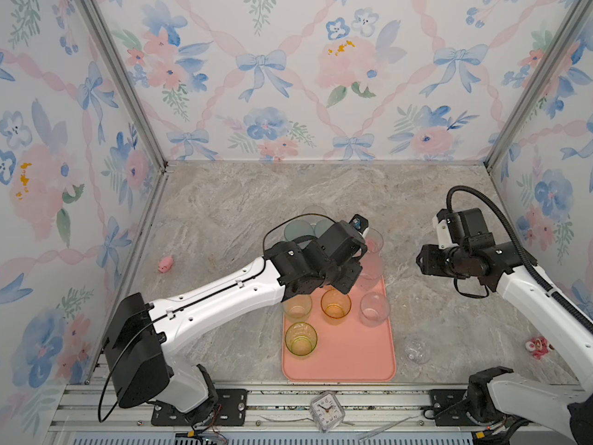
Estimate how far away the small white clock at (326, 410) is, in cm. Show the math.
Endpoints: (311, 418), (342, 403)
Actual size: about 7.2 cm
Size in pixels = sqrt((342 - 311)^2 + (418 - 403)^2) = 34 px
Focal length: about 340 px
Distance = focal length * actual size / size in pixels = 340 * 7.2 / 34 = 72.0 cm
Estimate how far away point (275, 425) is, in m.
0.74
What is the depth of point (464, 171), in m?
1.23
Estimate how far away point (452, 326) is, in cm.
87.8
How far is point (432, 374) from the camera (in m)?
0.81
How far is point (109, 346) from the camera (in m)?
0.46
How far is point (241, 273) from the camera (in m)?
0.50
